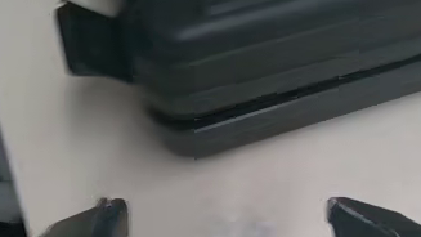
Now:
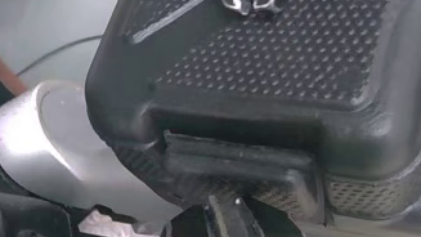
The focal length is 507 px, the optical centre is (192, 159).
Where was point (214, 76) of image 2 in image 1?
moved
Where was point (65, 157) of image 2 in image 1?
out of view
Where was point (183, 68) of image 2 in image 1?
moved
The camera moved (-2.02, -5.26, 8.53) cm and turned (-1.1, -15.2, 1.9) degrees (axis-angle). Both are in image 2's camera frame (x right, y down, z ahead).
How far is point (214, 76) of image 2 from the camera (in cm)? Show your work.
Same point in image 1: it moved, so can't triangulate
Depth ≈ 9.1 cm
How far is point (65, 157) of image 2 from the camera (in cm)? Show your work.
Same point in image 1: out of view, so can't triangulate
Depth ≈ 31.2 cm
